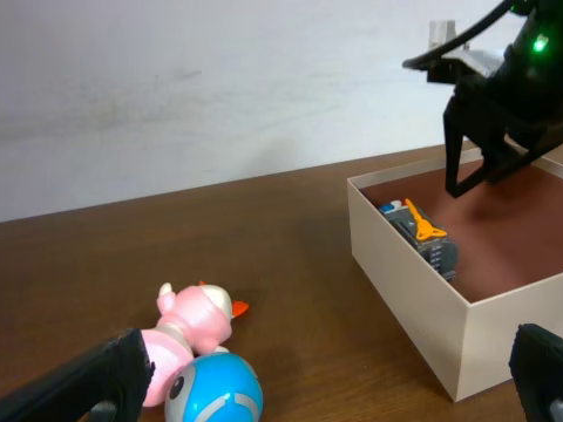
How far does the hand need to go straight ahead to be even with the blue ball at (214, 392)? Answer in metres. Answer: 0.081 metres.
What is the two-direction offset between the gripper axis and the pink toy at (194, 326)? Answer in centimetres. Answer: Left by 10.9 centimetres and down by 14.0 centimetres.
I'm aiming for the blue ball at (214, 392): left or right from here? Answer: Left.
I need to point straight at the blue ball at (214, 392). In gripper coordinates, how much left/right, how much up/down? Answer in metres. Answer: Left by 0.069 metres and down by 0.120 metres.
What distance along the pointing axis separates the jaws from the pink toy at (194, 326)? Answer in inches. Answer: 6.2 inches.
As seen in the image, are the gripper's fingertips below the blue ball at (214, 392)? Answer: No.
